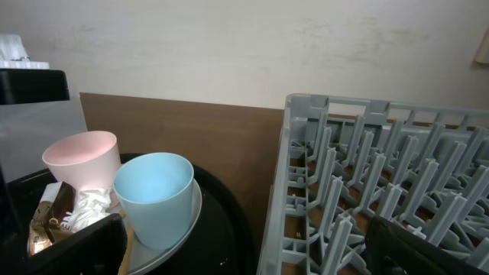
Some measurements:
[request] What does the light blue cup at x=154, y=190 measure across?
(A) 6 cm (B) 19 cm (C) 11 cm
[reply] (A)
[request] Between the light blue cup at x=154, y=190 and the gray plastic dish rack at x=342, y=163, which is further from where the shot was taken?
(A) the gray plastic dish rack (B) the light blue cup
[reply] (A)
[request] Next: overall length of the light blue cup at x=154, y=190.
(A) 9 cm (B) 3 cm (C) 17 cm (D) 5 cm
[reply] (A)
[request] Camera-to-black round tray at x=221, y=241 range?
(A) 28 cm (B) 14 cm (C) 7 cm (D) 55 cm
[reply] (A)
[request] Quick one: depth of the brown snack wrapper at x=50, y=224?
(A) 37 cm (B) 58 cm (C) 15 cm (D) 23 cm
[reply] (D)
